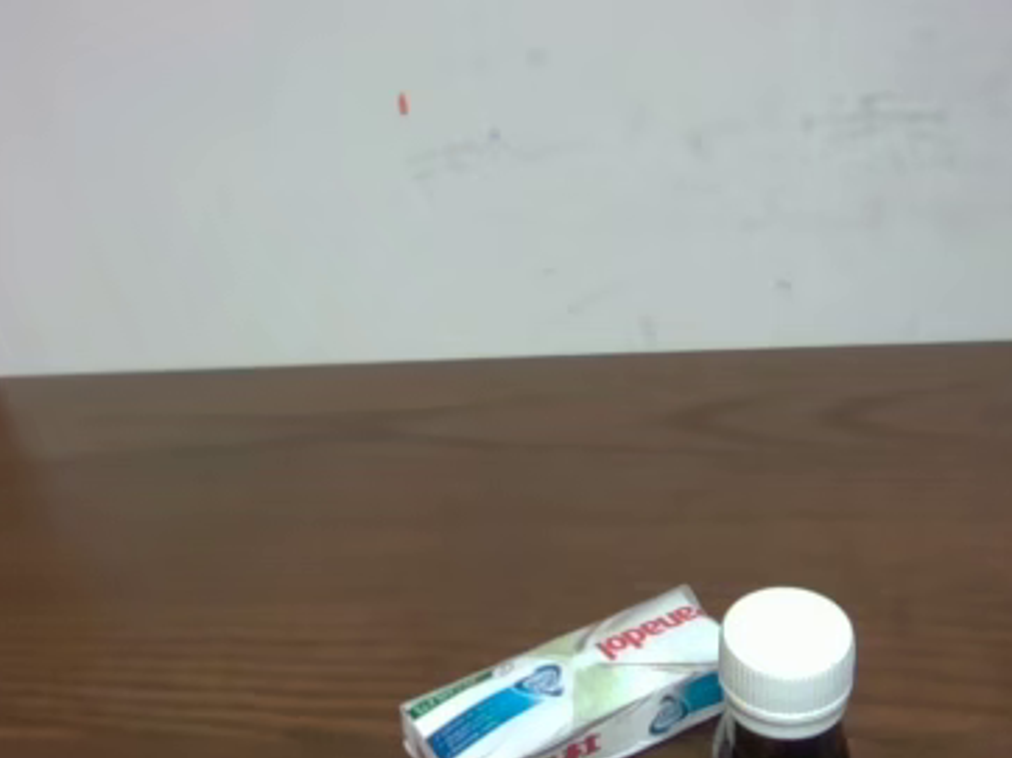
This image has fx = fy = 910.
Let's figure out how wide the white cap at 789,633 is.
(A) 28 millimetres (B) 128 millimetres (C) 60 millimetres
A
